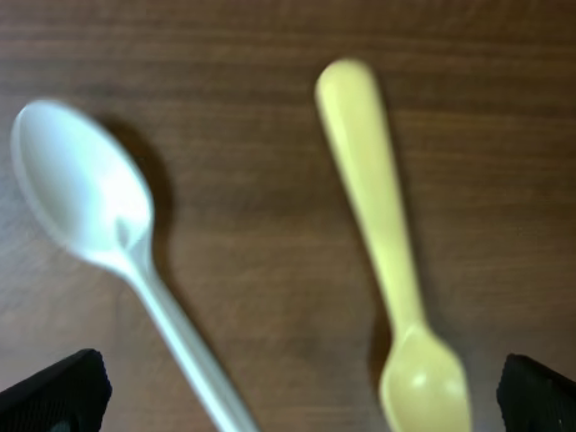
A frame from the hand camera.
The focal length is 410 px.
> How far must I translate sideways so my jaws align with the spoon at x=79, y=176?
Should be 8.0 cm to the left.
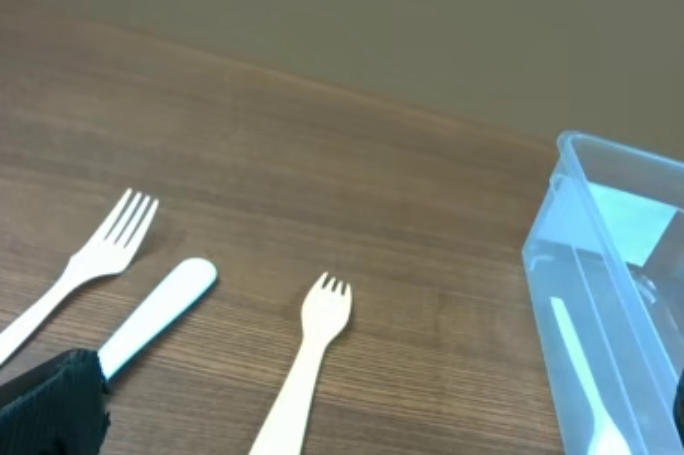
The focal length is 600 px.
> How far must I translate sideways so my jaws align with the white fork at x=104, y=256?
Should be 15.9 cm to the left.
